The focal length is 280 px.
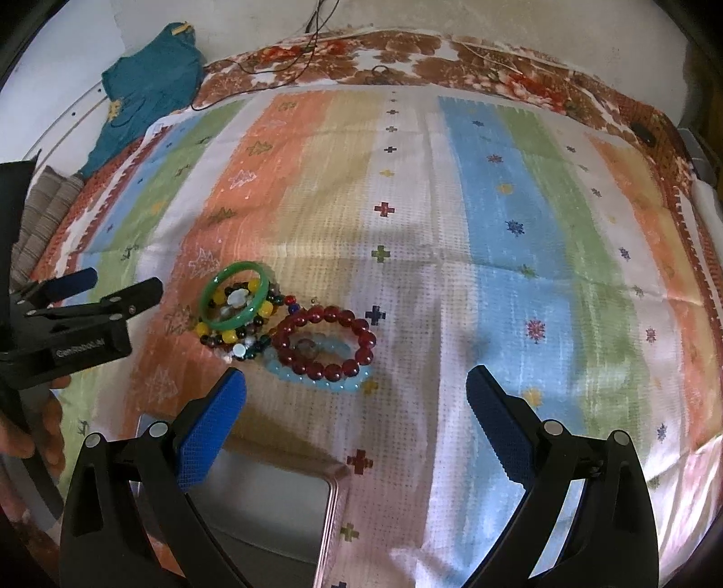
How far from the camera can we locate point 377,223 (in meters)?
0.27

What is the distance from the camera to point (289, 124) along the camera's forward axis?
1.235ft

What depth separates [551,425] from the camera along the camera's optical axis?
0.06 metres

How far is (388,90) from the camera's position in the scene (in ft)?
1.40

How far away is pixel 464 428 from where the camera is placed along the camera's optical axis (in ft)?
0.58

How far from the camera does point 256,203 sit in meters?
0.30

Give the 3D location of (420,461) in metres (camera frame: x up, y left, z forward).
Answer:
(-0.116, -0.042, 0.168)

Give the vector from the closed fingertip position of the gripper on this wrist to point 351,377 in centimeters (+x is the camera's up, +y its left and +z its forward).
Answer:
(-2.4, 0.8, 7.2)

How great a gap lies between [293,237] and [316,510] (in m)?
0.23

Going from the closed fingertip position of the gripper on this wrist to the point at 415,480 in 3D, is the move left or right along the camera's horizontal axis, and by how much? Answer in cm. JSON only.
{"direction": "right", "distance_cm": 3.7}

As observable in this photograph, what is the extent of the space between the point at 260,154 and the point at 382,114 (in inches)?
7.88

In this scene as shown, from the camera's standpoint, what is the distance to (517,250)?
9.61 inches

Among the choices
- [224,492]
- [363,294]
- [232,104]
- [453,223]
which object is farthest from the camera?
[232,104]

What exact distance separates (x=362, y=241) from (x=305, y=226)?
6.2 cm

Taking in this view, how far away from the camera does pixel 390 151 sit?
322 millimetres

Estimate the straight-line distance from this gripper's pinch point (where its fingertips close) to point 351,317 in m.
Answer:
0.09

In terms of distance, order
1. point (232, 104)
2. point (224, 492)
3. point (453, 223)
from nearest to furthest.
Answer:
1. point (224, 492)
2. point (453, 223)
3. point (232, 104)

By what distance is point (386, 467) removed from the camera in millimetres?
170

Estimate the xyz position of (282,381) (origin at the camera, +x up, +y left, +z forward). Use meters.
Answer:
(-0.067, 0.063, 0.208)

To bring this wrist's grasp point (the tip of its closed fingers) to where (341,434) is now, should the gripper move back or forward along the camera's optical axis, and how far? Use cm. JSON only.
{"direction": "forward", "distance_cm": 5.7}

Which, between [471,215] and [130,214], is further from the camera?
[130,214]

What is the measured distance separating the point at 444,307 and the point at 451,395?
0.07 m

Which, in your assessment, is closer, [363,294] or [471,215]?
[363,294]

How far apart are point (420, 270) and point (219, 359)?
0.633 ft

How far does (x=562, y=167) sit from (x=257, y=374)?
0.49m

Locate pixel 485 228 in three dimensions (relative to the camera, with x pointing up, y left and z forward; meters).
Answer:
(0.068, -0.126, 0.257)
